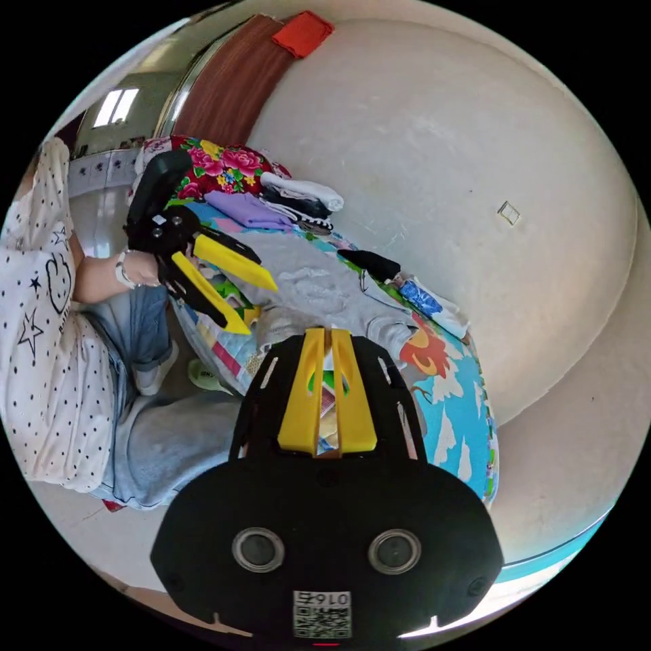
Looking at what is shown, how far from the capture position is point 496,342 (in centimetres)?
94.1

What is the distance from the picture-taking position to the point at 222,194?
710mm

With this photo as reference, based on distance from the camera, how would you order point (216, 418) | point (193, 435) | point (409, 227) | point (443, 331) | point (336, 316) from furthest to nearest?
point (409, 227), point (443, 331), point (336, 316), point (216, 418), point (193, 435)

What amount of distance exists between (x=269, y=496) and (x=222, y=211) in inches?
37.62

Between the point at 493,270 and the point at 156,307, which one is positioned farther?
the point at 493,270

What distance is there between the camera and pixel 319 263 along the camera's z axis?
0.65 metres

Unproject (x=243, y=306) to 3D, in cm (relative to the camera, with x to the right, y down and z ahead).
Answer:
(-16.0, -4.5, 34.0)

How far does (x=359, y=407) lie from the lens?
7.0 cm

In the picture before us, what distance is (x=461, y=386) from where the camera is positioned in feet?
1.51

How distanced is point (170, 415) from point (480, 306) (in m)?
1.42

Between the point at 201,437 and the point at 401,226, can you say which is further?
the point at 401,226

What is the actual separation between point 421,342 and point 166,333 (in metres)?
0.95

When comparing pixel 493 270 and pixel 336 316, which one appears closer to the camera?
pixel 336 316

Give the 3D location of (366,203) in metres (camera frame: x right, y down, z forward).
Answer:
(0.235, -0.783, 1.027)

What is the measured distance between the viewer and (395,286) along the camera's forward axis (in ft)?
2.98

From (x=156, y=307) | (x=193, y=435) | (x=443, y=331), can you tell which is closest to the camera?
(x=193, y=435)

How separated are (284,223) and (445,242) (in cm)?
87.7

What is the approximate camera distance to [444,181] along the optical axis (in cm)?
75.2

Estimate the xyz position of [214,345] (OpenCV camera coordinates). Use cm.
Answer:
(-22.9, 3.0, 34.5)

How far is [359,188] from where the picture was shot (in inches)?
39.39

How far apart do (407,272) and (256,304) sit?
1009 millimetres

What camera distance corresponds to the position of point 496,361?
0.97 metres

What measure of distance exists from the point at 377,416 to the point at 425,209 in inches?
47.67
